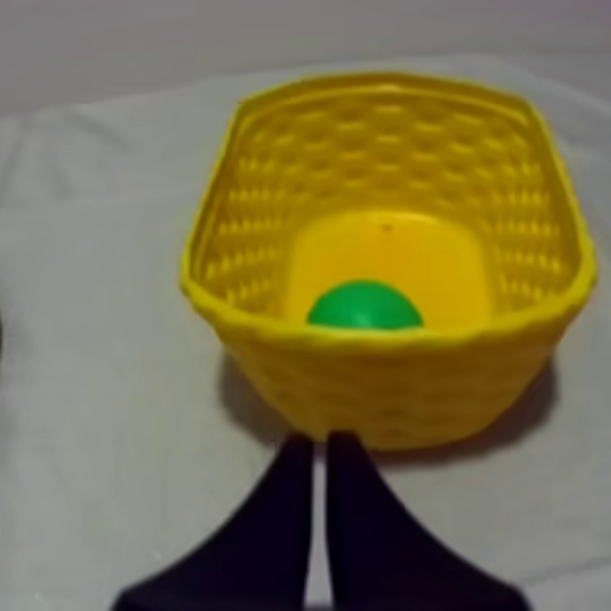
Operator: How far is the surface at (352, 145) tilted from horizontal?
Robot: 87 deg.
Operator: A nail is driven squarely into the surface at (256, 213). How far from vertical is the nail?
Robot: 73 deg.
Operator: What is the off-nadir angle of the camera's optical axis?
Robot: 44 deg.
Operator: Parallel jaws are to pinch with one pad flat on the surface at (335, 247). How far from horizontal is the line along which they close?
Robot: 90 deg.
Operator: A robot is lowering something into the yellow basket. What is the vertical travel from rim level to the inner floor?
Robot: 10.2 cm.
